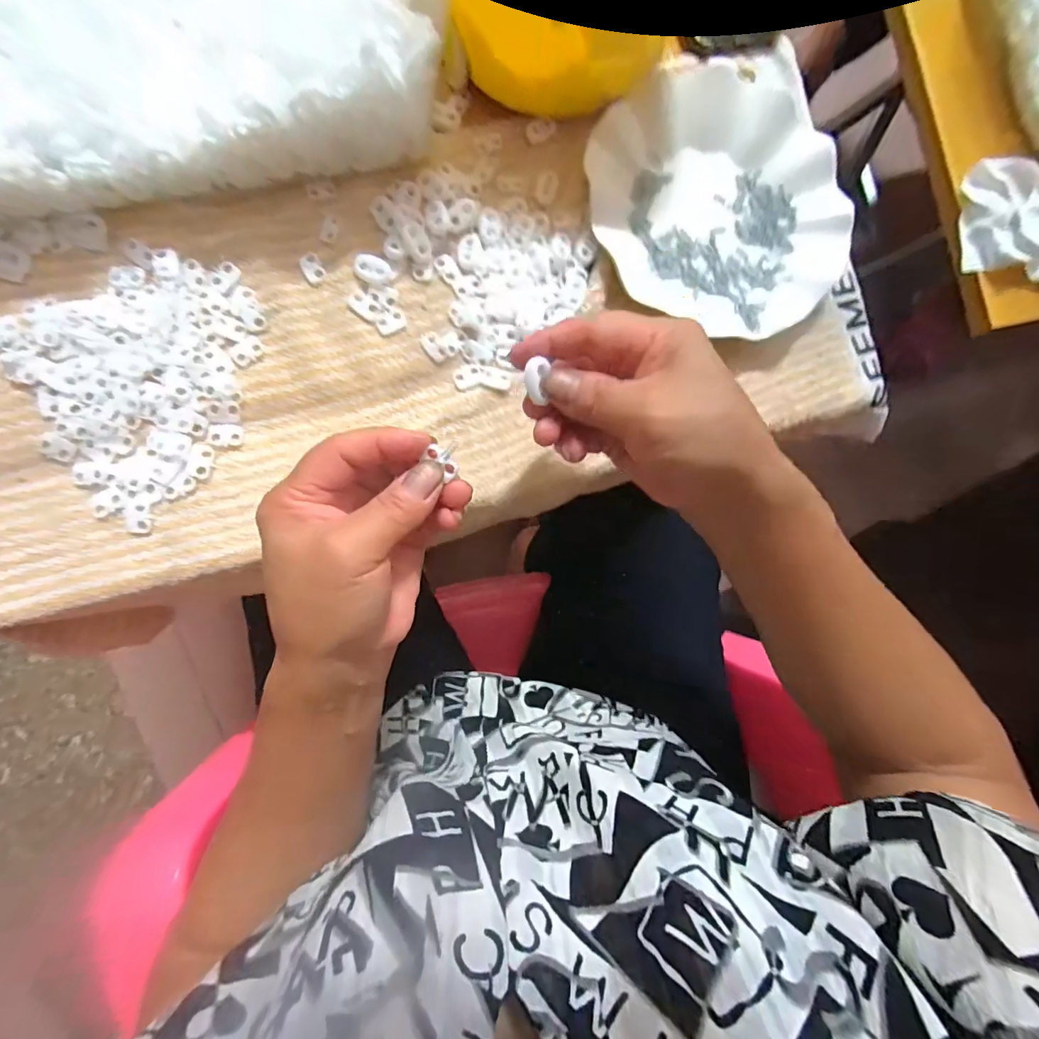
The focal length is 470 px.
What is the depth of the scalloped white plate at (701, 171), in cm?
32.4
